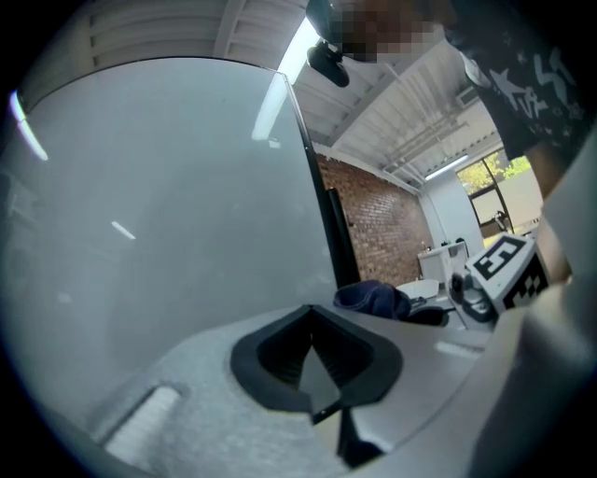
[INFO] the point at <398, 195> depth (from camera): 8.4 feet
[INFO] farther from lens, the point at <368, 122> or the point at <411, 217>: the point at <411, 217>
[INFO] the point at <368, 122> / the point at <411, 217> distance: 6.8 feet
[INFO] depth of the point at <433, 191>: 9.5 feet
